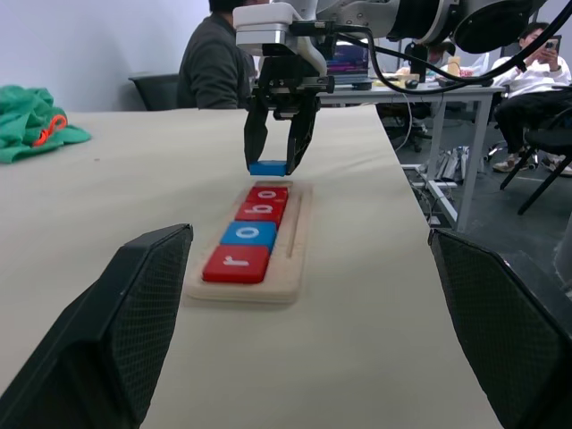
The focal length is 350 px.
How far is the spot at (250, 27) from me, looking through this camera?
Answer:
26.3cm
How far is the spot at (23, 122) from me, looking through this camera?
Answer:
48.0cm
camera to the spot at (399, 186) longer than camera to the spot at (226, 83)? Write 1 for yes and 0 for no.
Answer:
0
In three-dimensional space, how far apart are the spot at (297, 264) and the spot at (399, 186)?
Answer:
16.2cm
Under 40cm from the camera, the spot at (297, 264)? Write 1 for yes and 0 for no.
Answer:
1
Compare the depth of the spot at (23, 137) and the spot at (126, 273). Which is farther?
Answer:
the spot at (23, 137)
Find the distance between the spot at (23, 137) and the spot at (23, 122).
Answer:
2.0cm
